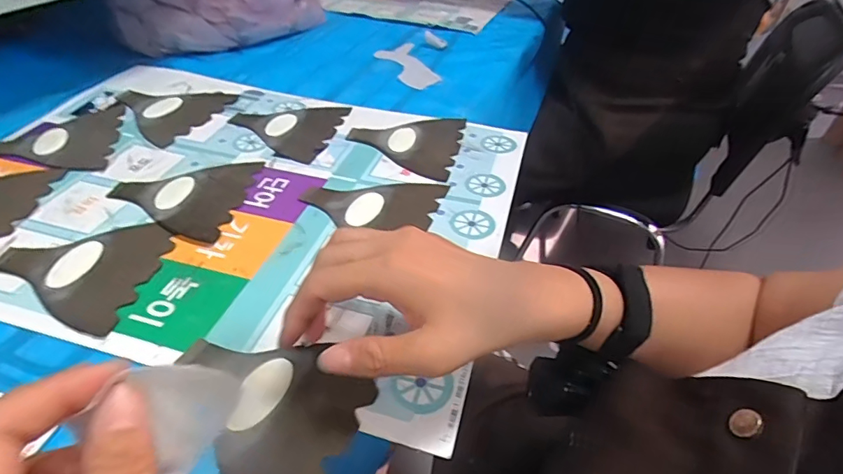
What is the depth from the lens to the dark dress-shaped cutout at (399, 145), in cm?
52.9
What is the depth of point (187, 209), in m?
0.448
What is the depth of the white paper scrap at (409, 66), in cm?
68.1
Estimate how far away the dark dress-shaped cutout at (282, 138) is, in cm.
54.7
